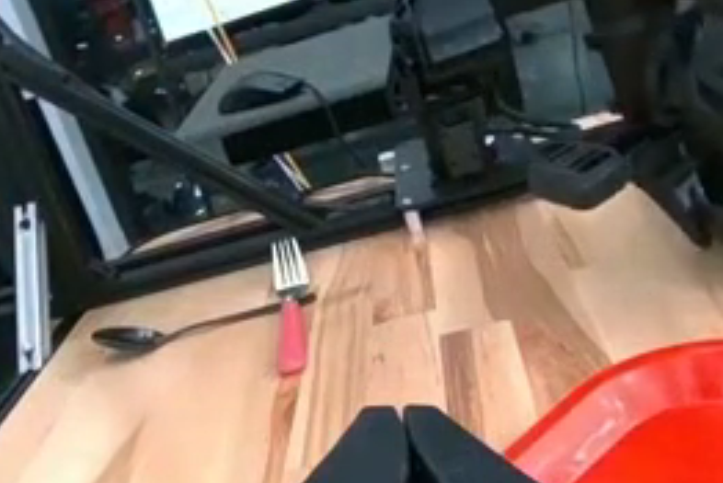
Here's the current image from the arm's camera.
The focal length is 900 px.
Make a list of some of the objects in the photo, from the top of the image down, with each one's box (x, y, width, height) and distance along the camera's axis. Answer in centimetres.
- fork with red handle: [270, 237, 42, 138]; 71.4 cm
- black spoon: [91, 301, 190, 55]; 68.4 cm

